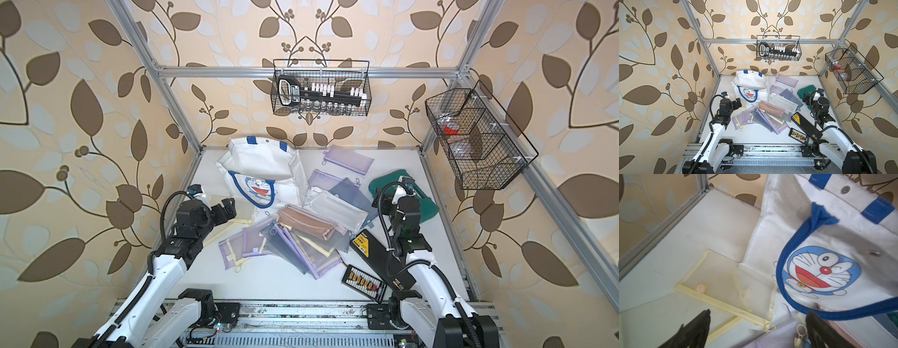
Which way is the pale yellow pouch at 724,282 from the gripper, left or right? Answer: left
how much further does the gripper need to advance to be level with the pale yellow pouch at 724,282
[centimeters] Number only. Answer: 15.0
